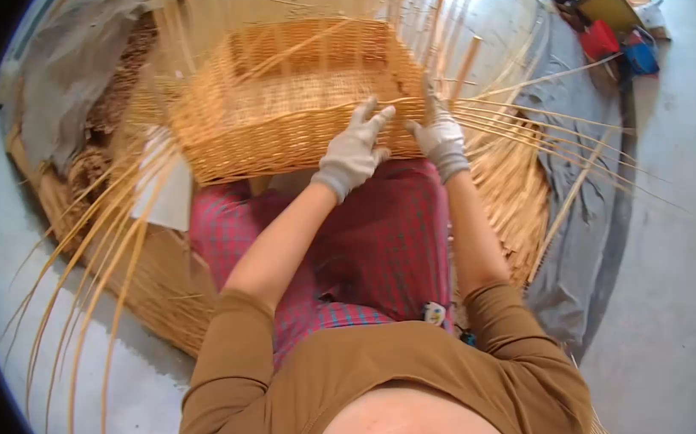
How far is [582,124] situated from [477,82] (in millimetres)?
653

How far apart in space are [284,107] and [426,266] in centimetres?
55.2

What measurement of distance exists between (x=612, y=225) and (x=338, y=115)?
4.736ft

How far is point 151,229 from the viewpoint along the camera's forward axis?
798 millimetres

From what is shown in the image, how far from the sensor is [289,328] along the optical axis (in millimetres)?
475

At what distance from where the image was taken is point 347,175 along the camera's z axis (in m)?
0.39

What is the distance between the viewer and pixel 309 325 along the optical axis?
49.2 cm

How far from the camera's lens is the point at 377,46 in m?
0.77

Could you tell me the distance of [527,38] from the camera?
34.92 inches

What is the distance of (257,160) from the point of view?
510 millimetres

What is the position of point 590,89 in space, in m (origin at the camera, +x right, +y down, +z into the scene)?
(1.350, -0.737, 0.863)

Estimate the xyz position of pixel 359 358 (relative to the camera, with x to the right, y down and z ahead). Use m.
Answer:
(0.009, 0.140, 0.233)

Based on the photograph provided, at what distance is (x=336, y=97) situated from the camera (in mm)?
694

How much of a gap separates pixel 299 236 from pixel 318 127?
23.1 cm

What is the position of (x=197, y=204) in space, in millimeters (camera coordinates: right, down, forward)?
(-316, -26, 485)

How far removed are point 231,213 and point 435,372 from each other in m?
0.42

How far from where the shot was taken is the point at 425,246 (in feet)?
1.55

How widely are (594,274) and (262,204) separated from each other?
4.742 ft
